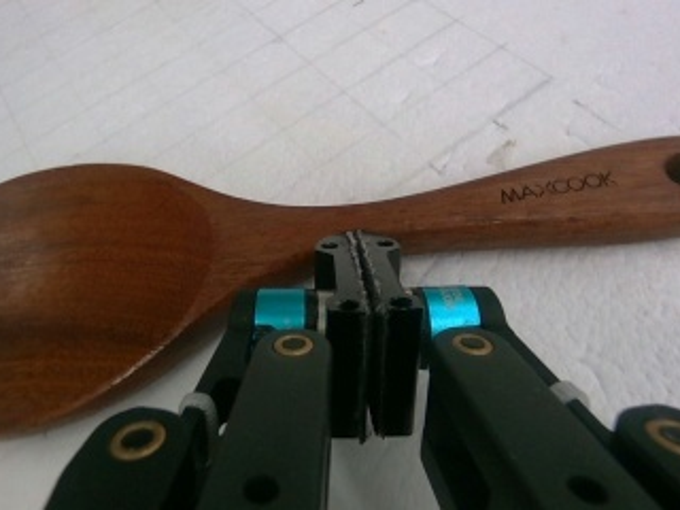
How far from the brown wooden spoon seen at x=175, y=277 is the surface at x=479, y=158 in m? A rough figure will do. Return JSON.
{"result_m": 0.09}
Is the surface at x=113, y=145 less than 0.32 m out from the lens? Return JSON.
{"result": true}
camera to the surface at x=341, y=392 distance pls
Measure in m. A rough figure will do. Return JSON.
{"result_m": 0.08}
From this vantage point, how far off is the brown wooden spoon seen at x=175, y=277 in m? A rough figure will do. Return JSON.
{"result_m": 0.09}
Depth reading at the surface at x=266, y=143 in m? A rough figure will do. Return JSON.
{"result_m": 0.14}
Compare the surface at x=479, y=158 with the surface at x=18, y=96: which one is closer to the camera? Return JSON.
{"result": "surface at x=479, y=158"}
what is distance of the surface at x=200, y=241 to the camera
Measure in m. A rough figure will do. Return JSON.
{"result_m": 0.10}
Find the distance between the surface at x=32, y=445 and the camera. Measure in m. A rough figure will do. Return JSON.
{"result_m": 0.10}
